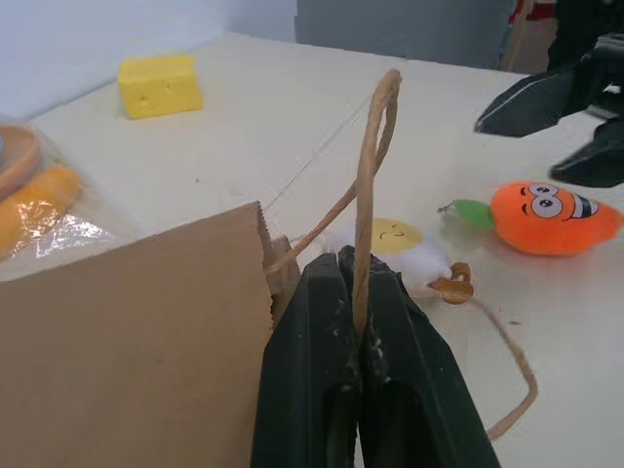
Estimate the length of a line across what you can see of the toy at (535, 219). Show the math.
Actual size ≈ 5.5 cm
Opposite edges: (525, 251), (547, 183)
Apparent size = √((547 − 525)² + (251 − 183)²) = 71 px
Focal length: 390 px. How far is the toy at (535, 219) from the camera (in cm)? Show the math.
Distance from the camera = focal length × actual size / apparent size = 390 × 5.5 / 71 = 30.2 cm
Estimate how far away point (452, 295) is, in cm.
25.1
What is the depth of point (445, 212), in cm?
34.0
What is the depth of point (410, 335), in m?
0.06
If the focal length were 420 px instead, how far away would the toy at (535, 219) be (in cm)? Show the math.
Distance from the camera = focal length × actual size / apparent size = 420 × 5.5 / 71 = 32.5 cm
